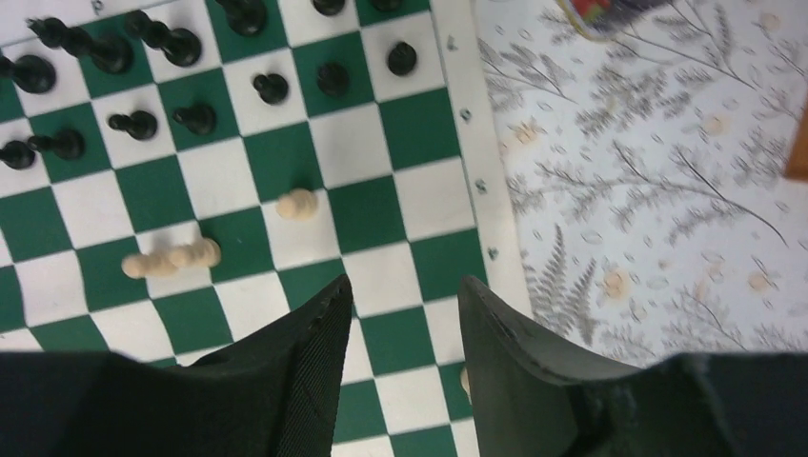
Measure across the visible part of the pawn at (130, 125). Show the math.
Physical size ~ 2.2 cm
Edges: (109, 125), (156, 125)
Size in pixels = 156 - 109 = 47 px
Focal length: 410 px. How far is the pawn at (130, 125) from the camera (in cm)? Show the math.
Depth = focal length * physical size / size in pixels = 410 * 2.2 / 47 = 19.2 cm
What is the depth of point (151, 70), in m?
0.21
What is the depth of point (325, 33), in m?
0.21
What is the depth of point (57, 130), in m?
0.22
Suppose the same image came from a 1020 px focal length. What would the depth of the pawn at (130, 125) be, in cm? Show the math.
Depth = focal length * physical size / size in pixels = 1020 * 2.2 / 47 = 47.7 cm
